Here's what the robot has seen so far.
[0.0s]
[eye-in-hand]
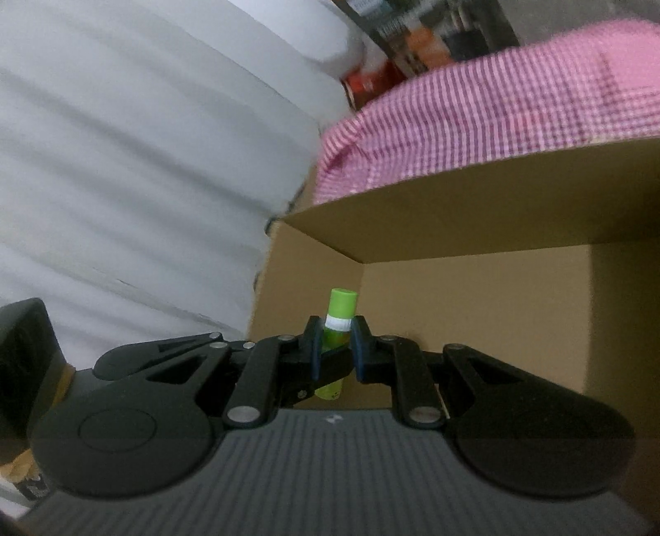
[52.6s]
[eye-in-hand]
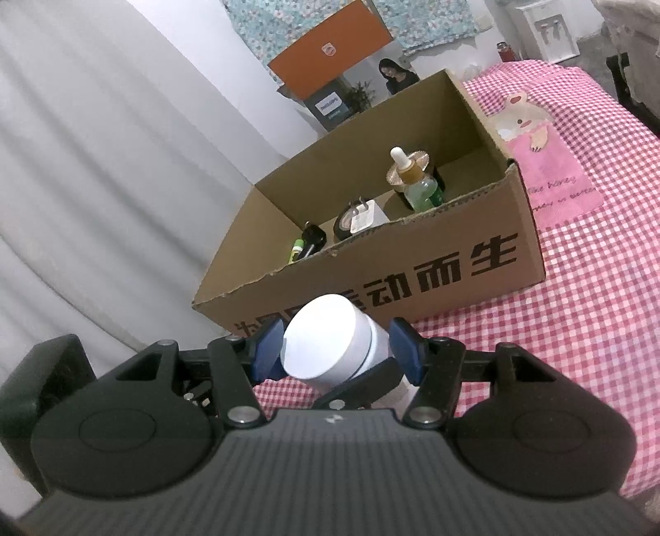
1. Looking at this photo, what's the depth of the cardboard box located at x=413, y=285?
The photo places the cardboard box located at x=413, y=285 at a depth of 22.2 cm.
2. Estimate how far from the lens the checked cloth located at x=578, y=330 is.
From where the picture was taken, the checked cloth located at x=578, y=330 is about 16.1 cm away.
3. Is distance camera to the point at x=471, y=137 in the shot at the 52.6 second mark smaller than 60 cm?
Yes
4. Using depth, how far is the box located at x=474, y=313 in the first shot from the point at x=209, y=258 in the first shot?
Taking depth into account, the box located at x=474, y=313 in the first shot and the point at x=209, y=258 in the first shot are 106.8 cm apart.
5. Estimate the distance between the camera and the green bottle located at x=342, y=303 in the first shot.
From where the picture was taken, the green bottle located at x=342, y=303 in the first shot is about 14.1 cm away.
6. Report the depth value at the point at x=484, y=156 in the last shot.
In camera coordinates, the point at x=484, y=156 in the last shot has a depth of 33.2 cm.
